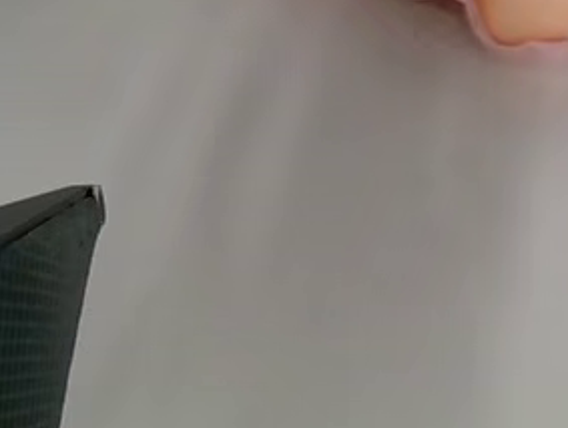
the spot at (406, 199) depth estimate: 24.5 cm
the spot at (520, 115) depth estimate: 26.3 cm
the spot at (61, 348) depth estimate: 9.1 cm
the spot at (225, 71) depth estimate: 27.4 cm
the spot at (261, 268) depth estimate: 23.1 cm
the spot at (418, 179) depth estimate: 24.9 cm
